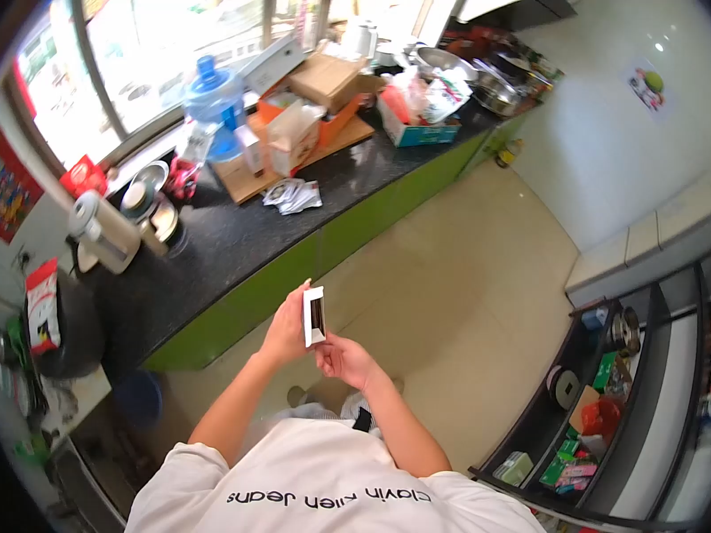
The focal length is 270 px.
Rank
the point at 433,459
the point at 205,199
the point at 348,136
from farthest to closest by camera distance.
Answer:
1. the point at 348,136
2. the point at 205,199
3. the point at 433,459

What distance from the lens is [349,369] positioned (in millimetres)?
452

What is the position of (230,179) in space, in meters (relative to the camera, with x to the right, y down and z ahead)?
(-0.397, -0.271, 0.767)

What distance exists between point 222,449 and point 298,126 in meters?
0.77

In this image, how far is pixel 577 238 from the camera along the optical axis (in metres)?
1.86

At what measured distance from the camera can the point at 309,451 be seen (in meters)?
0.31

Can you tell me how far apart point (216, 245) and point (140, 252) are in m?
0.30

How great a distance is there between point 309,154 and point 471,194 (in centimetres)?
155.2

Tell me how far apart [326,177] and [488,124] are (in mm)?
1179

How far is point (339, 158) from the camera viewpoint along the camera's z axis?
91.6 centimetres

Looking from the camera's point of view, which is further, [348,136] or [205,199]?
[348,136]

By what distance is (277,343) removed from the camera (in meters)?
0.43

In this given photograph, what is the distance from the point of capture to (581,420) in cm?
81.8

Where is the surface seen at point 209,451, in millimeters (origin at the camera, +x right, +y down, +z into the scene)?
(-209, 255, 273)

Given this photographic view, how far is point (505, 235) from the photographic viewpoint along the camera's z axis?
1.81 m

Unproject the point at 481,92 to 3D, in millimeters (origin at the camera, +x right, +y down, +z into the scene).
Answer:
(695, -989, 1188)

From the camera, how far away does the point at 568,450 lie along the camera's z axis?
75.6 centimetres

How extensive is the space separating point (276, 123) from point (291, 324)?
0.55 m

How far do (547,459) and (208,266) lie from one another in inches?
63.66

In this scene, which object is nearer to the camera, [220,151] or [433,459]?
[433,459]

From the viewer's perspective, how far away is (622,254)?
131.2 cm

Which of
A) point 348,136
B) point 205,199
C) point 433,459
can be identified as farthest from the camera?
point 348,136
